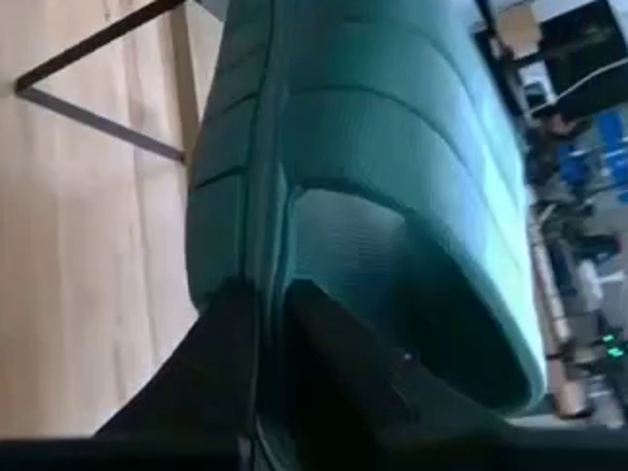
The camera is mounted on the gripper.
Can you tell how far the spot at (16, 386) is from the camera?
about 13.9 inches
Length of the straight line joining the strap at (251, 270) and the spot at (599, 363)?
about 136.2 inches
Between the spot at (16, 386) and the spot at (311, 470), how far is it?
about 12.9 inches
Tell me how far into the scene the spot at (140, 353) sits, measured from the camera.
about 18.2 inches
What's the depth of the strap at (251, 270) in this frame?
about 4.0 inches
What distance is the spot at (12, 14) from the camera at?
about 16.5 inches
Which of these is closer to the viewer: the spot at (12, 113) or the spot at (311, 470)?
the spot at (311, 470)
